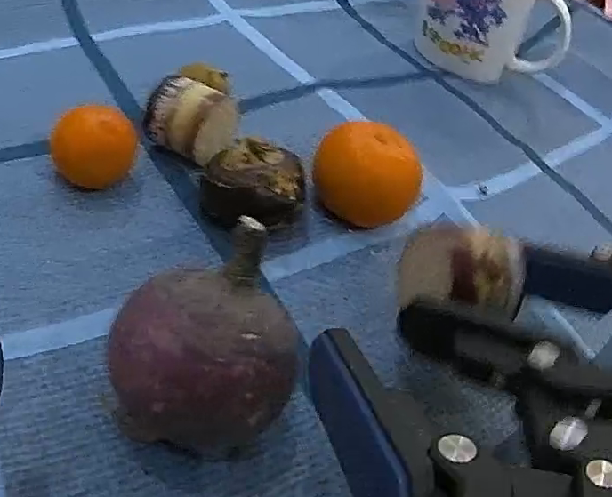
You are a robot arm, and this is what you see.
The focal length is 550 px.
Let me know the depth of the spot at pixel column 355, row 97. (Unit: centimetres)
30.9 centimetres.

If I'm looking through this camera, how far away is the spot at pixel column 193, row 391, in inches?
4.9 inches.

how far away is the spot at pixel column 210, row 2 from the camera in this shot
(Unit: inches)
14.2 inches.

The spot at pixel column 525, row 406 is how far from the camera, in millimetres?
117 millimetres.

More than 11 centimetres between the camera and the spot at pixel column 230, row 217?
Yes.

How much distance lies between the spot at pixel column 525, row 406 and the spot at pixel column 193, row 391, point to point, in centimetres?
7.8 centimetres.

